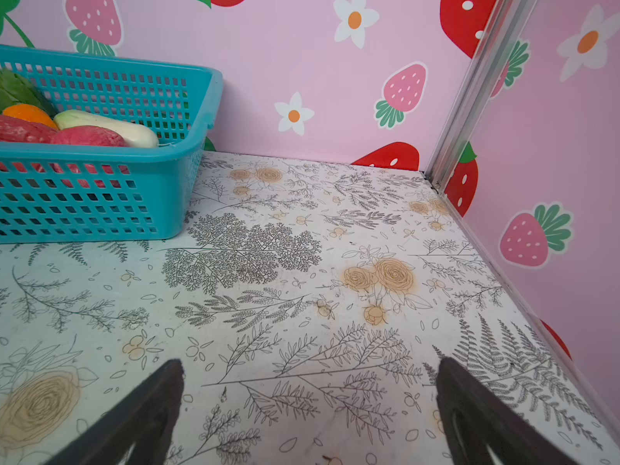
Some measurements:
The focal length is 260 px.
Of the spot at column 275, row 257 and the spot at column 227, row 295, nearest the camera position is the spot at column 227, row 295.
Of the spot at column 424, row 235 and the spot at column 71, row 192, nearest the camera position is the spot at column 71, row 192.
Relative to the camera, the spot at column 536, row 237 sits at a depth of 31.4 centimeters.
